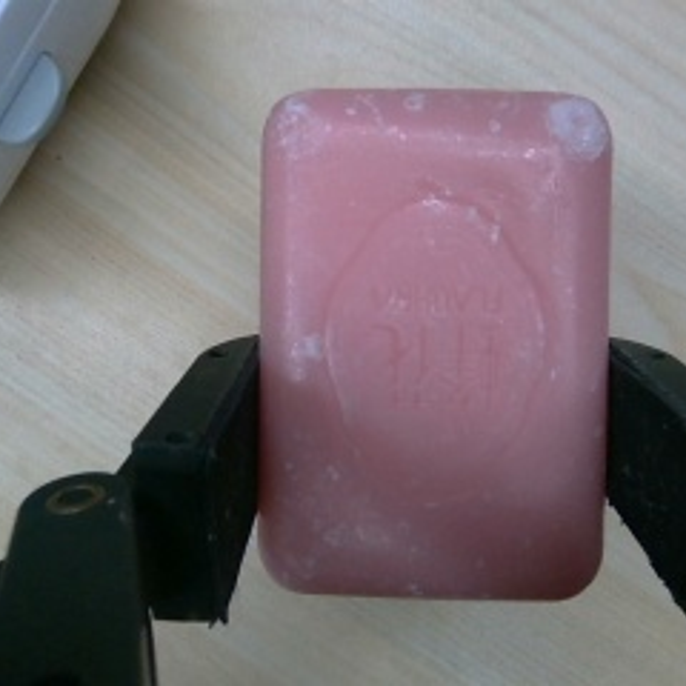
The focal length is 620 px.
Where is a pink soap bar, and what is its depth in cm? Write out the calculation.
Pixel: (433, 315)
Edges: (430, 597), (438, 94)
Size in the image = sqrt((438 - 430)^2 + (597 - 94)^2) = 503 px
Actual size: about 7.0 cm
Distance from the camera = focal length * actual size / size in the image = 620 * 7.0 / 503 = 8.6 cm
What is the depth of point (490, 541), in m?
0.087
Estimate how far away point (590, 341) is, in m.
0.087
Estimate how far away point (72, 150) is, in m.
0.169
